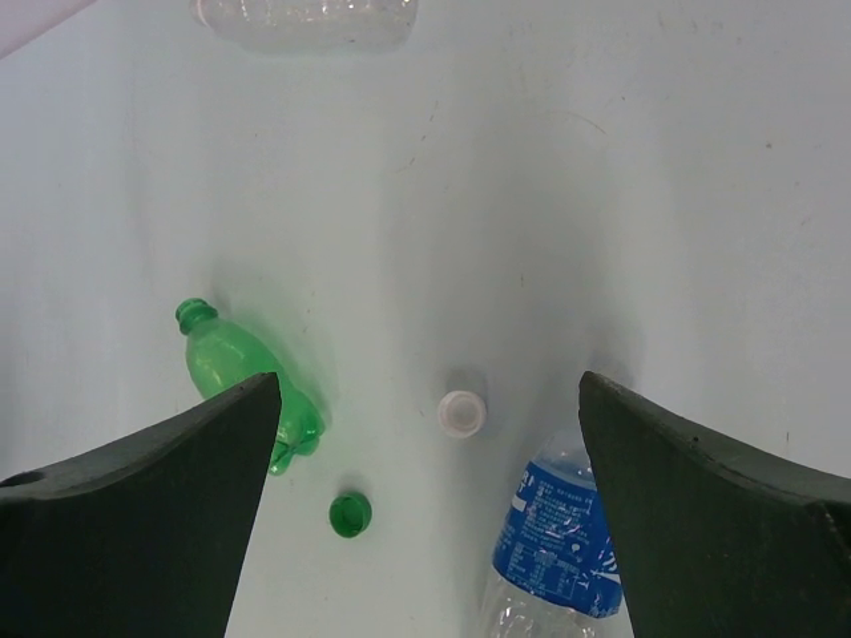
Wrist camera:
Starting a slow downward pan at the top of the picture, which would a viewer see before the other: the green cap at x=350, y=515 or the green bottle at x=226, y=355?
A) the green cap
B) the green bottle
B
In an upside-down mirrored copy of this picture, flipped only top to bottom, which half holds the labelled bottle at x=270, y=27: left or right?
A) right
B) left
B
Coming at the white cap at x=462, y=412 from the same side as the labelled bottle at x=270, y=27: is that the right or left in the camera image?
A) left
B) right
A
If the white cap at x=462, y=412 and the green bottle at x=226, y=355 traded places in a tray, with the green bottle at x=226, y=355 moving to where the white cap at x=462, y=412 is, which way in the image would the green bottle at x=226, y=355 move, left or right?
A) right
B) left
A
Would moving the gripper right in the camera's view bring it closer to the green bottle at x=226, y=355?
A) yes
B) no
B
